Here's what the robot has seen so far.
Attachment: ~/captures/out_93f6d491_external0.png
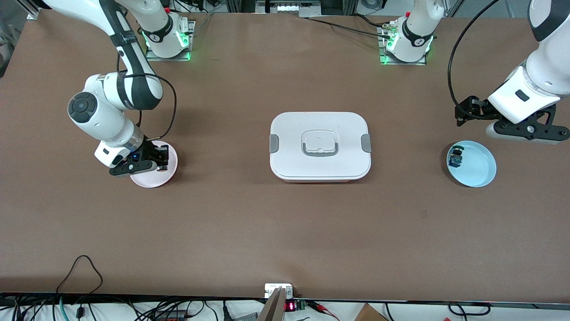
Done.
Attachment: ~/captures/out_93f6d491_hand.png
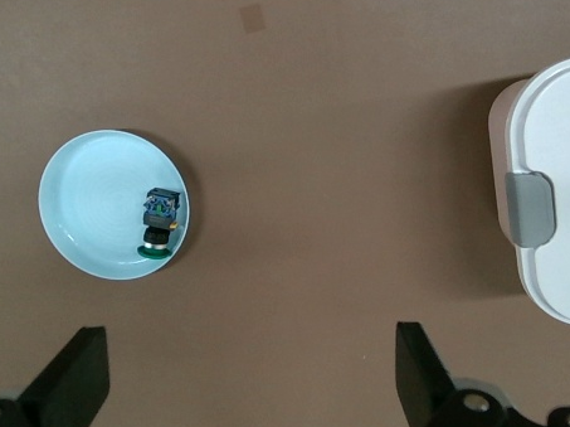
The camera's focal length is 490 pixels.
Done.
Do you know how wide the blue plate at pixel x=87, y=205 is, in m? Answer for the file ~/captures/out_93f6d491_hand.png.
About 0.186 m, judging by the image.

